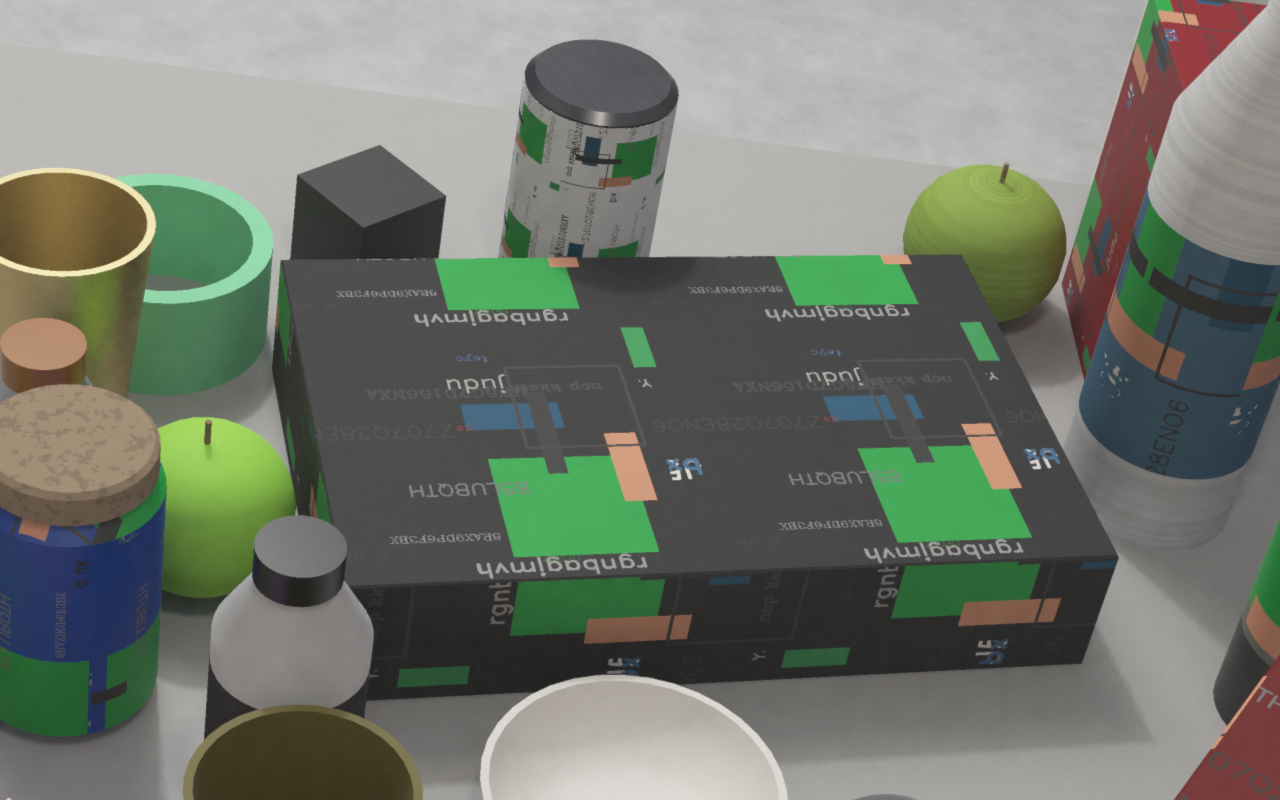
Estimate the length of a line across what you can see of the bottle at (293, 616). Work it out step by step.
Real size ≈ 6.1 cm
Opposite edges: (287, 704), (300, 516)
Apparent size = sqrt((300 - 287)^2 + (704 - 516)^2) = 188 px
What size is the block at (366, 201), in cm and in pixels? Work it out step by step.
Real size ≈ 6.6 cm
Opposite edges: (295, 202), (445, 201)
Apparent size = sqrt((445 - 295)^2 + (202 - 201)^2) = 150 px
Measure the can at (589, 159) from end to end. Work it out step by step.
Real size ≈ 9.3 cm
Opposite edges: (576, 256), (607, 41)
Apparent size = sqrt((607 - 576)^2 + (256 - 41)^2) = 217 px
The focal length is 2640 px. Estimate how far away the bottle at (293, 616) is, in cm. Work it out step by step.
Depth = focal length * real size / apparent size = 2640 * 6.1 / 188 = 85.7 cm
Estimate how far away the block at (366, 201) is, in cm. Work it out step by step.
Depth = focal length * real size / apparent size = 2640 * 6.6 / 150 = 116.2 cm
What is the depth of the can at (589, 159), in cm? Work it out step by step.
Depth = focal length * real size / apparent size = 2640 * 9.3 / 217 = 113.1 cm
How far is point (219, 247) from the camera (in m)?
1.145
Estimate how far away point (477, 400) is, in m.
1.032
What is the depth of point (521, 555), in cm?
96.5
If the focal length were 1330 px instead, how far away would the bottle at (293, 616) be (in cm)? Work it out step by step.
Depth = focal length * real size / apparent size = 1330 * 6.1 / 188 = 43.2 cm
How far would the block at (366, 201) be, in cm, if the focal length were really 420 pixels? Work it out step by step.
Depth = focal length * real size / apparent size = 420 * 6.6 / 150 = 18.5 cm
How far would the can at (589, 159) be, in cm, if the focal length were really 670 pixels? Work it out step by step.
Depth = focal length * real size / apparent size = 670 * 9.3 / 217 = 28.7 cm
